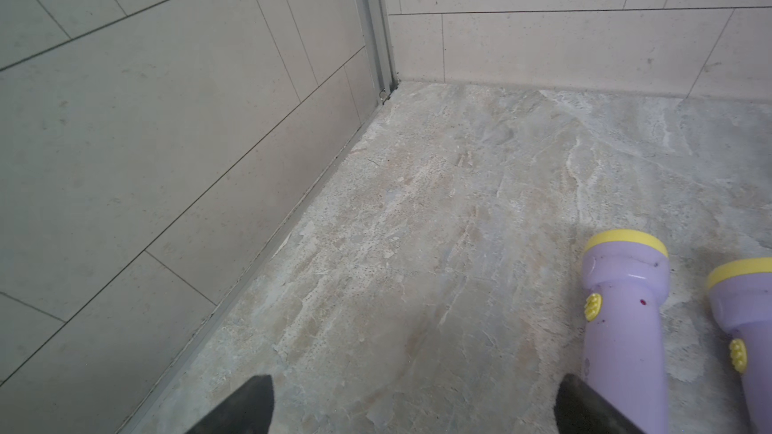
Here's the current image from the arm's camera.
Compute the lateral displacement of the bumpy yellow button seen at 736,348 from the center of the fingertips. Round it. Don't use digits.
Right: seventeen centimetres.
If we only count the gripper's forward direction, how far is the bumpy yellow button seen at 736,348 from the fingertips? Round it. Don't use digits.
Five centimetres.
